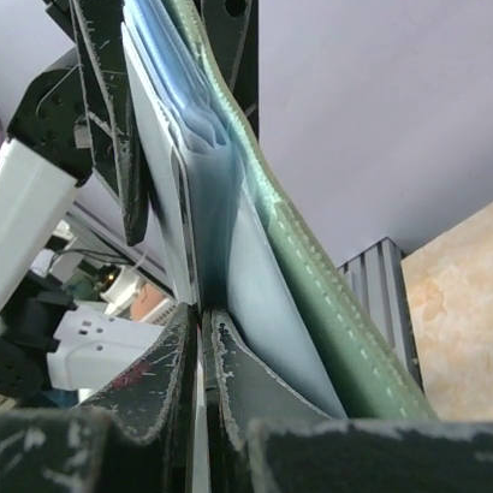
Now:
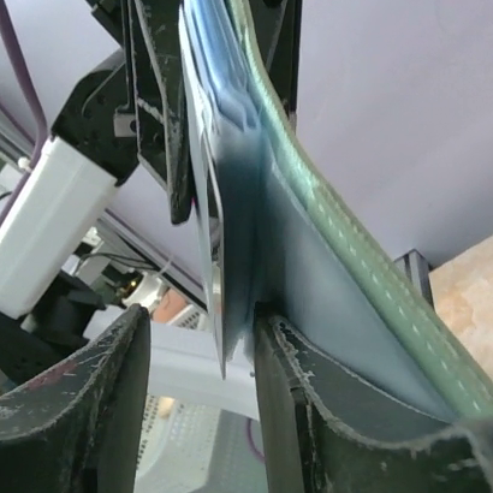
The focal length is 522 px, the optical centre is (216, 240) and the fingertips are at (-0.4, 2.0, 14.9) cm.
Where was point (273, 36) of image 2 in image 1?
[238, 46]
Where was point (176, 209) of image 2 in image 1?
[129, 229]
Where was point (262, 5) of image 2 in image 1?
[225, 14]
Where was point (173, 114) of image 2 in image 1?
[122, 133]
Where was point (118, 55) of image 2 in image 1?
[73, 55]
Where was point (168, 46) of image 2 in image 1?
[114, 61]
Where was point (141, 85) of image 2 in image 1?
[90, 99]
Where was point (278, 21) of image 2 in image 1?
[242, 30]
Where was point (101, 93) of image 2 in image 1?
[56, 93]
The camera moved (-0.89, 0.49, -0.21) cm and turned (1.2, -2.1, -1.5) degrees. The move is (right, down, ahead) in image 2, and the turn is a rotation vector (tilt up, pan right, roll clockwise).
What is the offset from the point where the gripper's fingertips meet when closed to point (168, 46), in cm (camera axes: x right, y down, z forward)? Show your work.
Same point in image 1: (114, 61)
Lens distortion: small
Corrected for the turn = (114, 61) rotated by (-1.2, 2.1, 1.5) degrees = (139, 72)
Shift in x = 139 - 168 = -29 px
Pixels from centre = 139 - 216 = -77 px
Depth = (focal length * move right - pixels from centre * move ahead) / shift = (522 * (-0.89) - (-77) * (-0.21)) / (-29) = (-464.58 - 16.17) / (-29) = -480.75 / (-29) = 16.6 cm
Right of the camera = (x - centre x) * depth / focal length = (168 - 216) * 16.6 / 522 = -1.5 cm
Down from the camera = (y - centre y) * depth / focal length = (46 - 240) * 16.6 / 522 = -6.2 cm
Offset = (right, down, depth) - fingertips = (-1.5, -6.2, 16.6) - (-0.4, 2.0, 14.9) = (-1.1, -8.2, 1.7) cm
Would closing now pinch that exact spot? no
